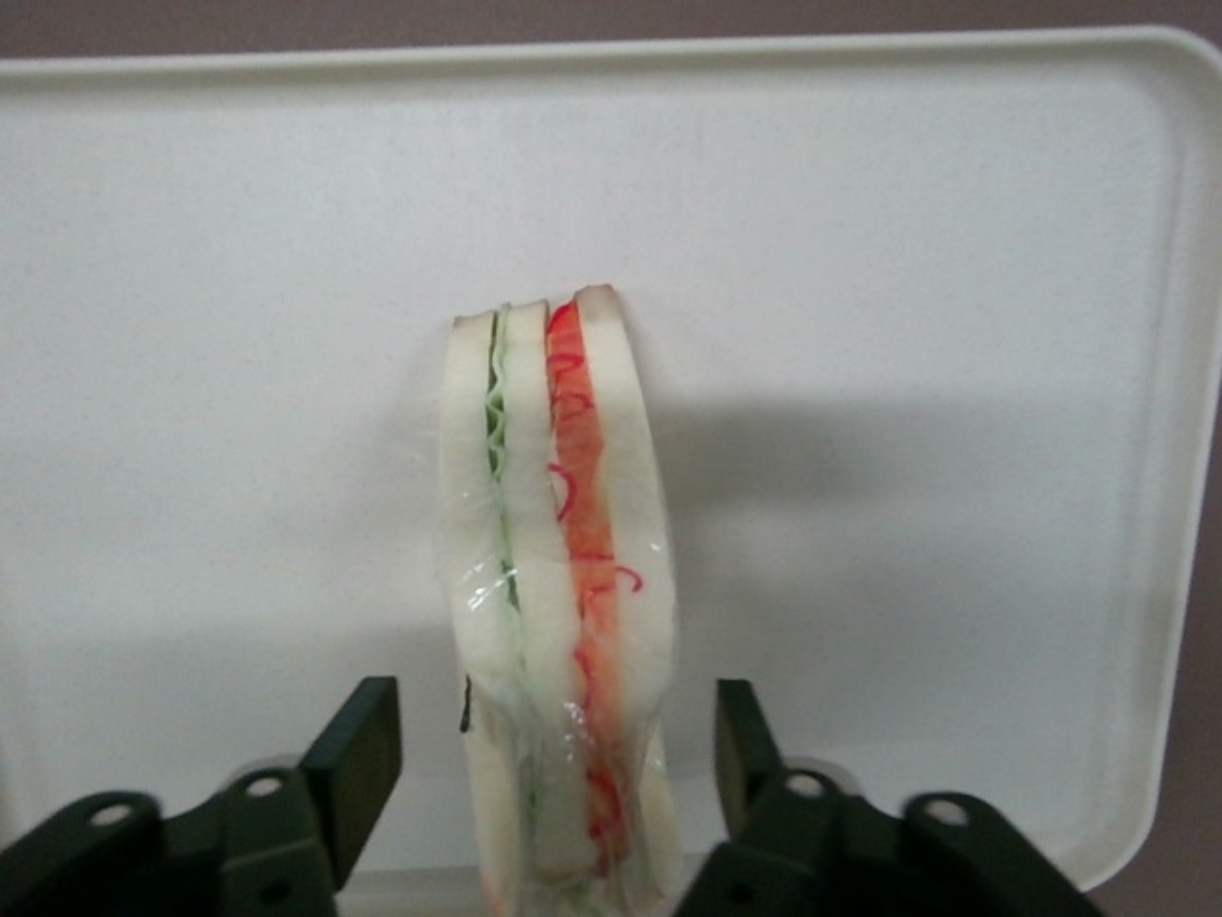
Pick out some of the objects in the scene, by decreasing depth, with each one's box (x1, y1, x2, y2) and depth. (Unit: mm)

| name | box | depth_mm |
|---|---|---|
| white tray | [0, 29, 1222, 913] | 211 |
| wrapped sandwich | [441, 287, 680, 917] | 156 |

